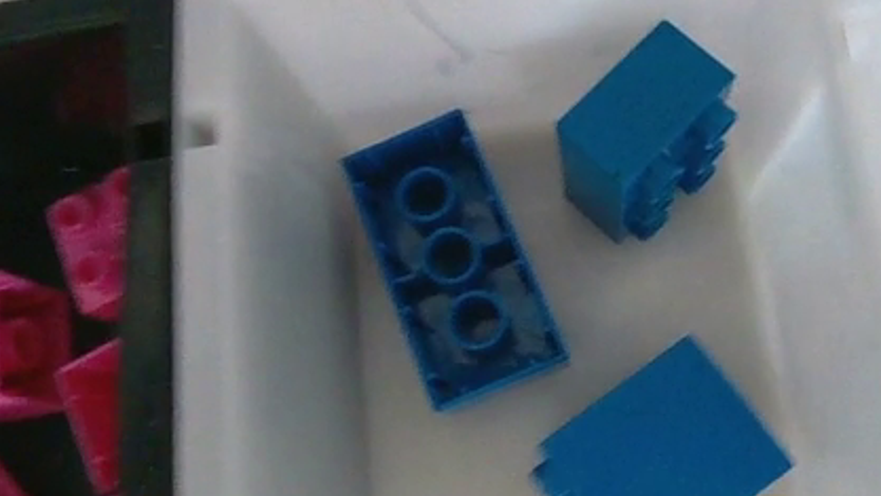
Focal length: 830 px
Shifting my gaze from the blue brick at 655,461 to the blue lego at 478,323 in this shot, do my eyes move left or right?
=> left
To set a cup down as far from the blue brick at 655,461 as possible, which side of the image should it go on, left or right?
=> left
